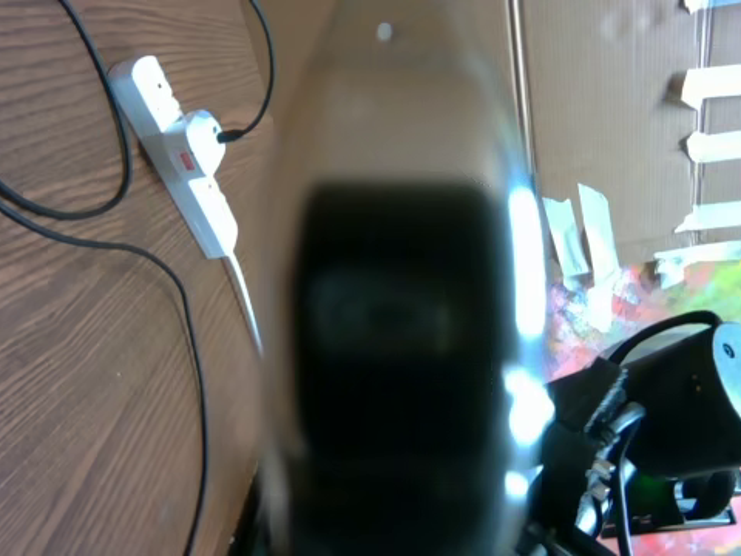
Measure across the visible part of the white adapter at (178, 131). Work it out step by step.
Physical size ≈ 19.8 cm
Endpoints: (137, 58), (237, 234)
Apparent size = √((237 - 137)² + (234 - 58)²) = 202 px
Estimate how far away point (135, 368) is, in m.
0.39
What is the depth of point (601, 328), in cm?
109.3
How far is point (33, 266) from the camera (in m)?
0.31
